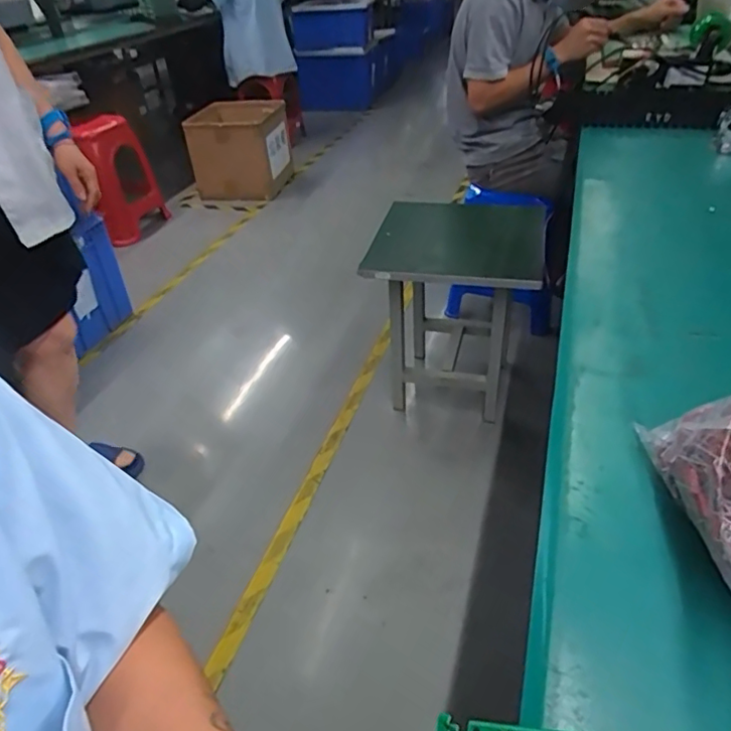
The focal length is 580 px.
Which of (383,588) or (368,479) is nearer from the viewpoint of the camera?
(383,588)

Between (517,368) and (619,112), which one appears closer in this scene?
(619,112)

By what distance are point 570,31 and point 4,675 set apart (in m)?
1.64

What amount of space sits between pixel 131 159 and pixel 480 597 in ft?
7.59

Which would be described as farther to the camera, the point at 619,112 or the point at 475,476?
the point at 475,476

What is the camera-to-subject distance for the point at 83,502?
328mm

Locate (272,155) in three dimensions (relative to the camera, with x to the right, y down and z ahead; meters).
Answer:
(-0.440, -0.992, 2.758)

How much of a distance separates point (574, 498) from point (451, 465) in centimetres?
106.7

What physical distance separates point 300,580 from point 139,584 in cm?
90.1

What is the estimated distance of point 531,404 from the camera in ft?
5.17

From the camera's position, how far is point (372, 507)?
4.500 ft

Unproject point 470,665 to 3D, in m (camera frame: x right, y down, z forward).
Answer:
(0.191, 0.545, 1.061)

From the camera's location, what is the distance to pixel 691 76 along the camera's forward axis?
1.17 m

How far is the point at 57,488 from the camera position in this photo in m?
0.32

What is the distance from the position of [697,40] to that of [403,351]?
0.93 m

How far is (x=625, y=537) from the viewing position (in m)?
0.39

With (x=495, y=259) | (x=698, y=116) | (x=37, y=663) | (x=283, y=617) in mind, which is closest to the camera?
(x=37, y=663)

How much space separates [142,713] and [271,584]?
0.93 m

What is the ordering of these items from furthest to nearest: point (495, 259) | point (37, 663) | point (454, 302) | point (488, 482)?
point (454, 302), point (488, 482), point (495, 259), point (37, 663)

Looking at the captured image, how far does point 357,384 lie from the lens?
5.599 ft

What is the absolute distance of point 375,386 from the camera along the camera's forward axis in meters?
1.61

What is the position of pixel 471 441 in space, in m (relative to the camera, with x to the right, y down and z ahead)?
(0.275, 0.197, 1.513)

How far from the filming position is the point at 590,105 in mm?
1150
